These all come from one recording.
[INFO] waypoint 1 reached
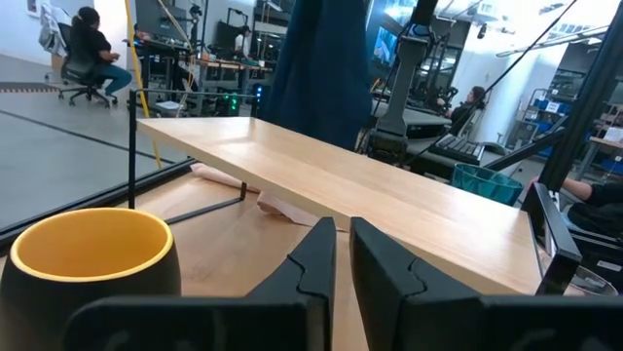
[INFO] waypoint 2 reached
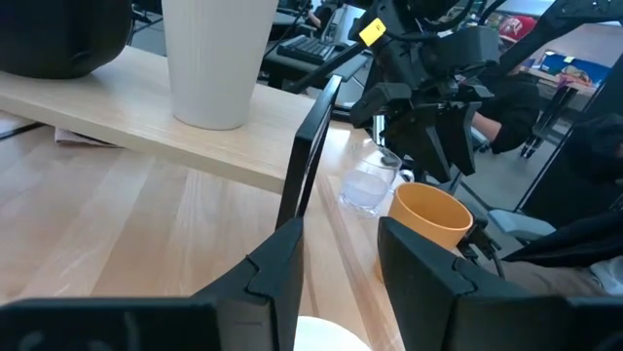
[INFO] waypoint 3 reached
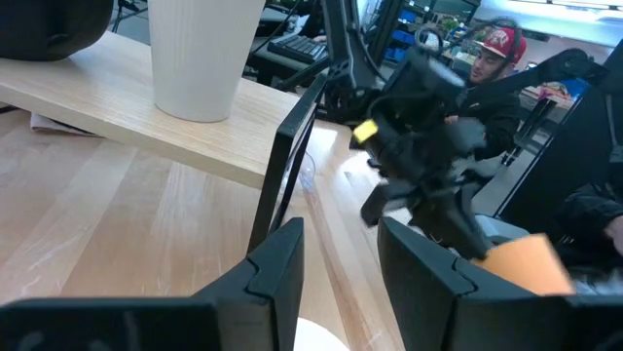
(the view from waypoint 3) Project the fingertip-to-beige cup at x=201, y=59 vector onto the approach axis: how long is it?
about 12.1 centimeters

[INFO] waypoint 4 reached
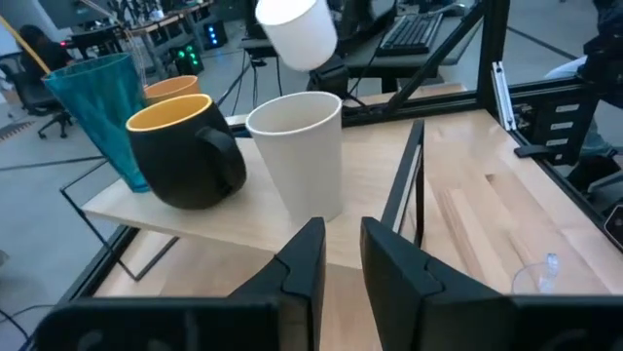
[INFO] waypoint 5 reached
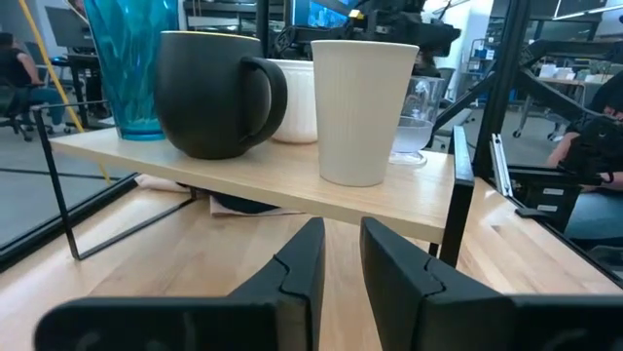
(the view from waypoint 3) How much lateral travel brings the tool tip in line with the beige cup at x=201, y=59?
left 8.3 centimeters

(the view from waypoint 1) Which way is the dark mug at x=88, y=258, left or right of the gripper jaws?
left

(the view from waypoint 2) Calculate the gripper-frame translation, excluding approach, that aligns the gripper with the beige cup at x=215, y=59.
left 7.5 centimeters; up 5.9 centimeters

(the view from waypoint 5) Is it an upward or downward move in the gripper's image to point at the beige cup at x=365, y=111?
up

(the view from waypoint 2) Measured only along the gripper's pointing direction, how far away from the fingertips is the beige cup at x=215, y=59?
about 12.2 centimeters

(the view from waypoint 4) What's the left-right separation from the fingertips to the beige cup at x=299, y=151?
left 2.2 centimeters

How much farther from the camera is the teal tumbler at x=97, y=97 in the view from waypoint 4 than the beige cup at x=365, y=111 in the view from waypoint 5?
11.4 centimeters

